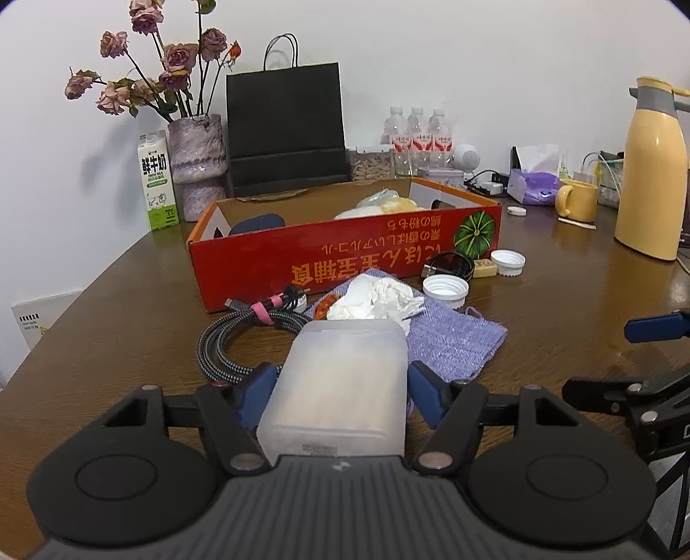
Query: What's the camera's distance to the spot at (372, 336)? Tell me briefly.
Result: Seen from the camera, the spot at (372, 336) lies at a depth of 15 cm.
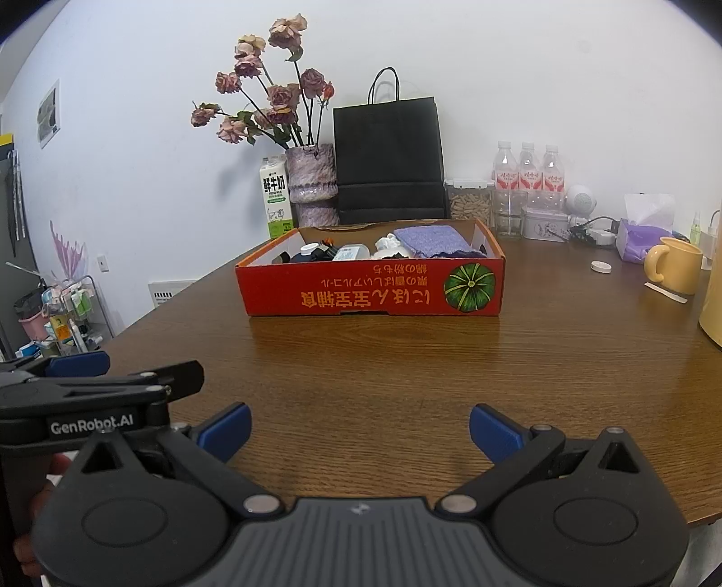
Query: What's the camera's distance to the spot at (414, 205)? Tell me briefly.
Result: Seen from the camera, the spot at (414, 205) lies at a depth of 74 cm.
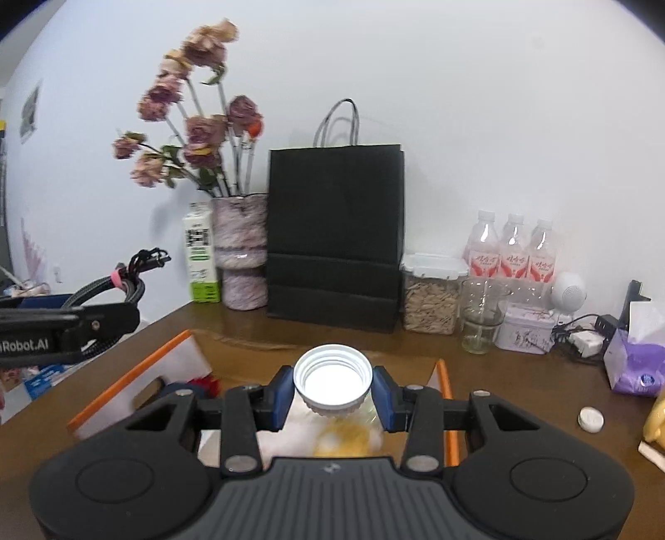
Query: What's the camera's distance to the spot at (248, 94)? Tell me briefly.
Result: Seen from the camera, the spot at (248, 94) lies at a depth of 59 cm.
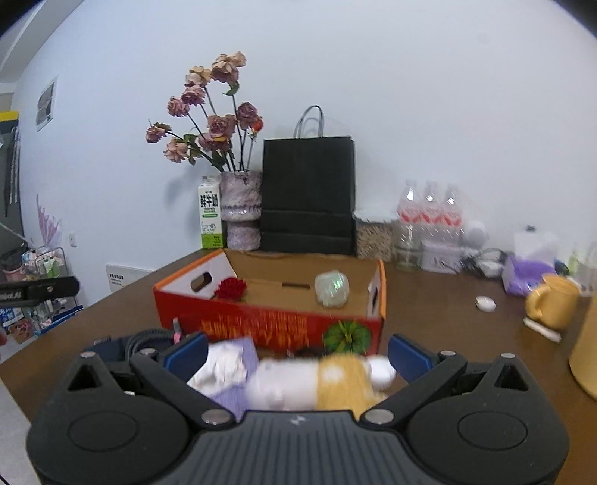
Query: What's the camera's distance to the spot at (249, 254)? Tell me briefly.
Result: Seen from the camera, the spot at (249, 254) lies at a depth of 57 cm.
